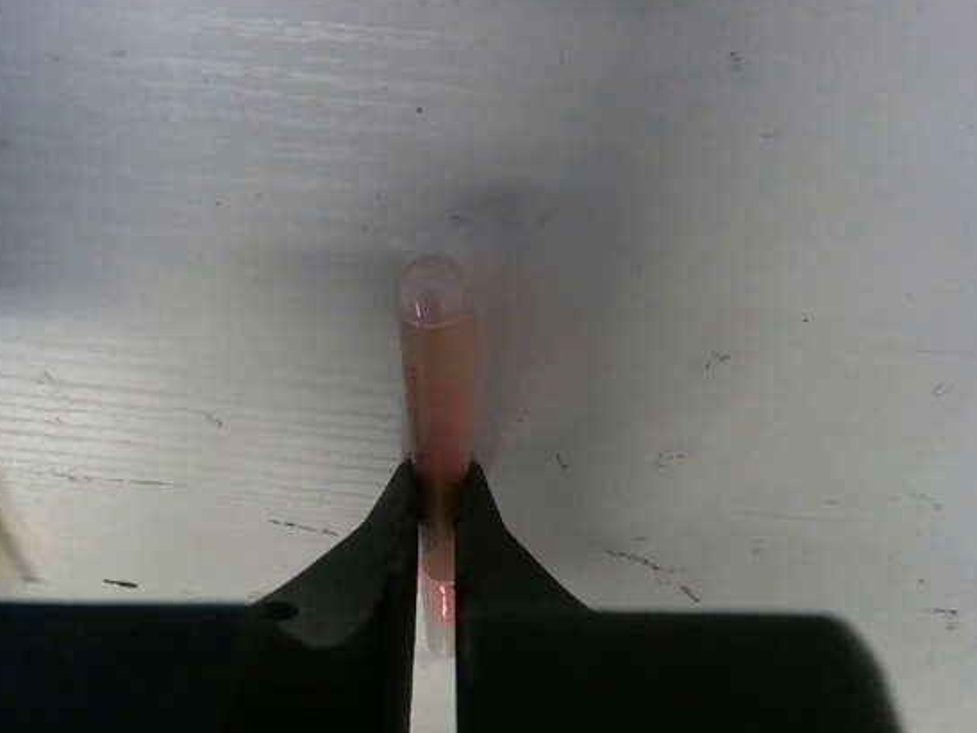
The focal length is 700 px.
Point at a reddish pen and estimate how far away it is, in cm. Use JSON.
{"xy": [434, 290], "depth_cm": 11.0}
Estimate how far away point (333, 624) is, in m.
0.070
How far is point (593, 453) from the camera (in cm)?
14.1
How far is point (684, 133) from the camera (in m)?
0.093
